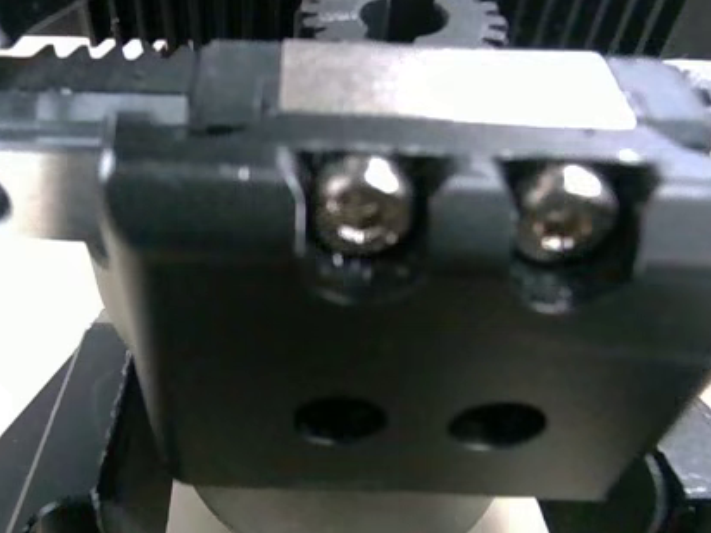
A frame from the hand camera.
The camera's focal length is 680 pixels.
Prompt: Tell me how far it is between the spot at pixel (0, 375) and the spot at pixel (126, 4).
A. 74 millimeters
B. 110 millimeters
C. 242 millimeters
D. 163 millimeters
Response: A

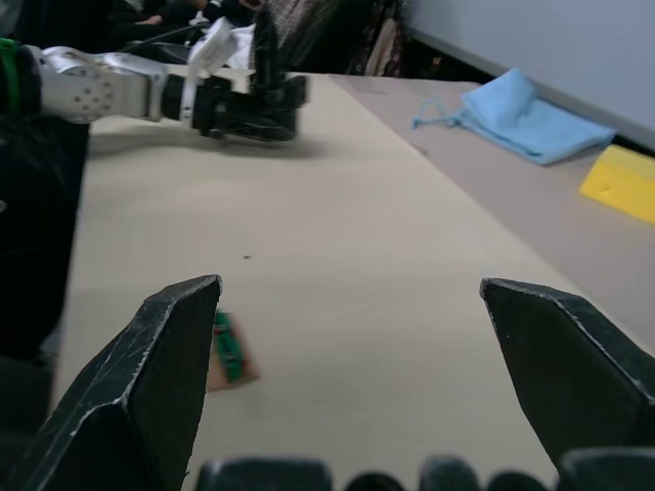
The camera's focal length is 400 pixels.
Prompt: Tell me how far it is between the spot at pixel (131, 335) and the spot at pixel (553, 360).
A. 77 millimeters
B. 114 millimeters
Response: A

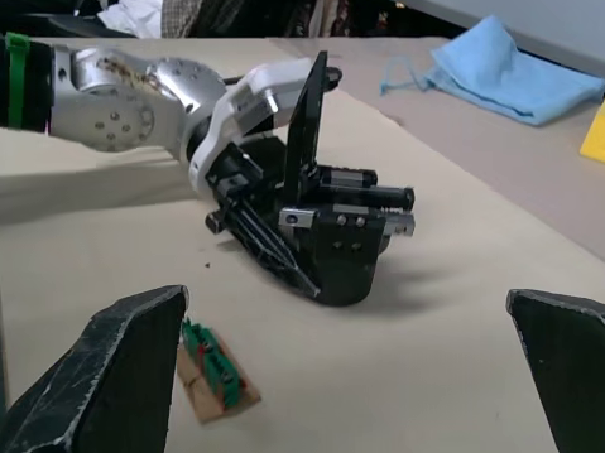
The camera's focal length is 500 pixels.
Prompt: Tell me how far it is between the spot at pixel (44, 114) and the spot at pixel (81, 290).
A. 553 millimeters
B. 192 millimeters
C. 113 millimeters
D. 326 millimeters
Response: C

